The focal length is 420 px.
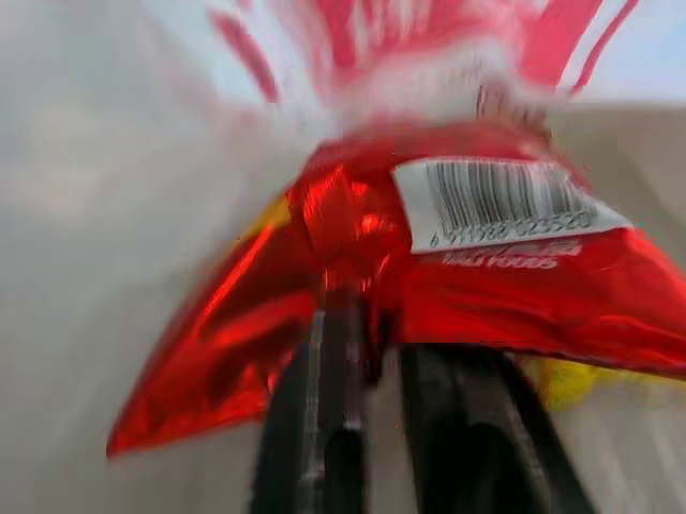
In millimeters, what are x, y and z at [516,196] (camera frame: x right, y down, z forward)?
(36, -12, 85)

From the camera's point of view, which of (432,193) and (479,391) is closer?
(479,391)

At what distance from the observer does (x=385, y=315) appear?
2.96 inches

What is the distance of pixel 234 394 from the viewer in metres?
0.09

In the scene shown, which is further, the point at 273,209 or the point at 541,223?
the point at 273,209

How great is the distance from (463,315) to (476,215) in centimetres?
2.6

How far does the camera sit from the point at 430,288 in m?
0.08

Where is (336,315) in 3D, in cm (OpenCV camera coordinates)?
(0.0, 1.0, 7.2)

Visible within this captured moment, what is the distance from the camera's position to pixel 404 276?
8.1 cm

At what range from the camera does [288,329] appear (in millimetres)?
94

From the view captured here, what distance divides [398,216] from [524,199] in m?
0.03

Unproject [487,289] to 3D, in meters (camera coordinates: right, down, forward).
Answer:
(0.026, 0.006, 0.074)

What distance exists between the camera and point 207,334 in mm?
95

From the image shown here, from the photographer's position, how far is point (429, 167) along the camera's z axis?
0.10 m

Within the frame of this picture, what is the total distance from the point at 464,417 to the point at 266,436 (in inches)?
1.13

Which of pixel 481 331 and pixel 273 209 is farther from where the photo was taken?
pixel 273 209

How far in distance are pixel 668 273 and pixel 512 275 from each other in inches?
0.94

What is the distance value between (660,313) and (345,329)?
1.87 inches

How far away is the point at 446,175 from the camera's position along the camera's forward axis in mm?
93

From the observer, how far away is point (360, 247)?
9.4cm

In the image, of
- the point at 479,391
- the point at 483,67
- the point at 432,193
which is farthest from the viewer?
the point at 483,67

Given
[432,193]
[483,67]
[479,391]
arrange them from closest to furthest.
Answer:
[479,391], [432,193], [483,67]

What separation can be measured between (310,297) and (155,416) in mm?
40
